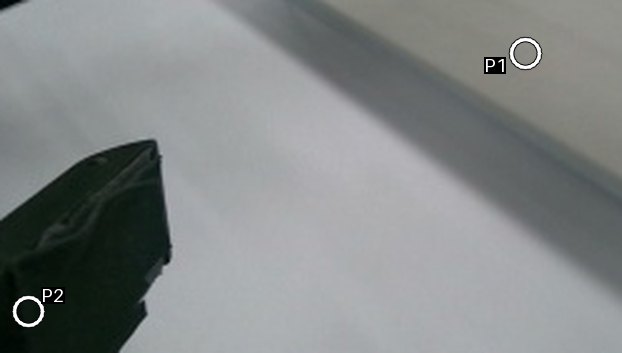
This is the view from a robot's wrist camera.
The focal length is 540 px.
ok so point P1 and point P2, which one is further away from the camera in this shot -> point P1
